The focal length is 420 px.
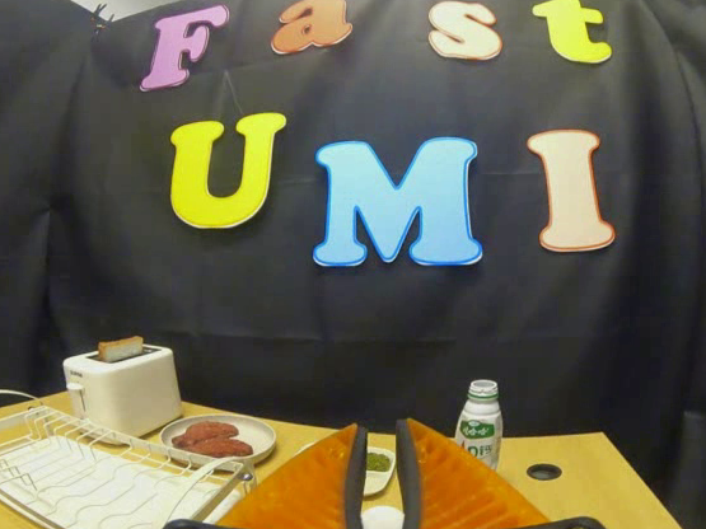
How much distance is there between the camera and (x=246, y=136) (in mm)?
898

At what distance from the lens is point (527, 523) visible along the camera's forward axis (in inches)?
2.55

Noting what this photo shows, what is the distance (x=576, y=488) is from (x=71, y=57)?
166.2 cm

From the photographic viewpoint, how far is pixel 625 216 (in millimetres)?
715

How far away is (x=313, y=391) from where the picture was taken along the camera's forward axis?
2.768 feet

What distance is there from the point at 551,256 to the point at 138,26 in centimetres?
138.1

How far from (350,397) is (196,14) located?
1.24m

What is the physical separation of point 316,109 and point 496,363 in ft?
2.39

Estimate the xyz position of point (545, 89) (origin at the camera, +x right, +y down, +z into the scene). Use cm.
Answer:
(41.7, -44.8, 77.7)

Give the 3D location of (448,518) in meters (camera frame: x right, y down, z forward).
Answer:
(0.019, 0.062, 0.071)

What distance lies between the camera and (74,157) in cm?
97.2

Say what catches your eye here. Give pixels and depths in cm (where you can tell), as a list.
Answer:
- white toaster (122, 388): 58.9 cm
- spoon (382, 525)
- white wire dish rack (83, 481)
- white bottle (478, 422): 44.8 cm

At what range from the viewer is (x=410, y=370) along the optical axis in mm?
807

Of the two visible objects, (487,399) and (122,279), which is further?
(122,279)

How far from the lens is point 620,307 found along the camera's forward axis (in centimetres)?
70.6

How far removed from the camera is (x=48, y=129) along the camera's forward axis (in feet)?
2.93

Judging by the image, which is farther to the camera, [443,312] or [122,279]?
[122,279]

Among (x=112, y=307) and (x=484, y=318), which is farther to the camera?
(x=112, y=307)
